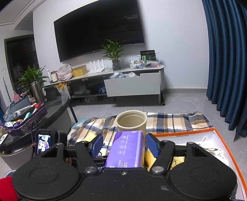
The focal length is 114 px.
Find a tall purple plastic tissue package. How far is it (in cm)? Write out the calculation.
Location: (128, 150)
Endpoints: (110, 149), (144, 149)
Apparent size = 144 - 110 = 34 px
Real size ≈ 7.2 cm
Distance = focal length × real size / apparent size = 114 × 7.2 / 34 = 24.1 cm
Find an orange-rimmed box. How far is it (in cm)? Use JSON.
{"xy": [185, 134], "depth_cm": 30.7}
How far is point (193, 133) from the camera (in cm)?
30.0
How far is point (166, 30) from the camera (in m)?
1.198
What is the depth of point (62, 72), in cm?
138.8
